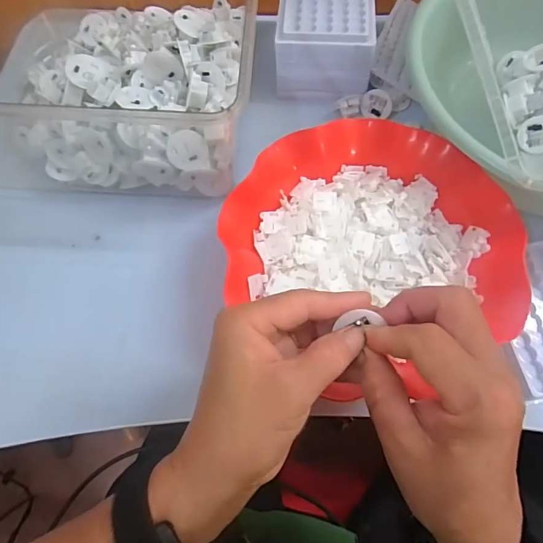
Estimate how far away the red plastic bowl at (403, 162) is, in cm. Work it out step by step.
Endpoints: (221, 207), (525, 249)
True size ≈ 25.3 cm
Size in pixels = √((525 - 221)² + (249 - 207)²) = 307 px
Focal length ≈ 420 px
Distance = focal length · true size / size in pixels = 420 · 25.3 / 307 = 34.6 cm
